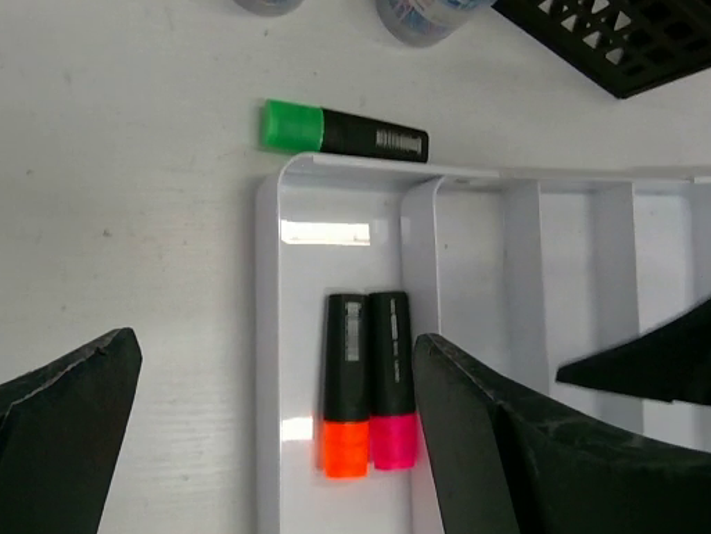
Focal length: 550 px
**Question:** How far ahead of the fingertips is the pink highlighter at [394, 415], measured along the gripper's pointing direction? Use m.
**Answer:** 0.059 m forward.

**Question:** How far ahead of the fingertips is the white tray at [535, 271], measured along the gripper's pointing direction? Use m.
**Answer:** 0.145 m forward.

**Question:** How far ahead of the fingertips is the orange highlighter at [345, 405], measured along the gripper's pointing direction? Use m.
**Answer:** 0.059 m forward.

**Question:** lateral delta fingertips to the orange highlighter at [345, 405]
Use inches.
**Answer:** Around 1.4 in right.

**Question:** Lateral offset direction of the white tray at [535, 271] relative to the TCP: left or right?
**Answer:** The answer is right.

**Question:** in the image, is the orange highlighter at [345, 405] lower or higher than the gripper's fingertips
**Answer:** In the image, the orange highlighter at [345, 405] appears lower than the gripper's fingertips.

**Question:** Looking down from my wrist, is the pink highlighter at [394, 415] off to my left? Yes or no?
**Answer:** no

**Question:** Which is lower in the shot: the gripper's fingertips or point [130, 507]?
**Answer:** In the shot, point [130, 507] appears lower than the gripper's fingertips.

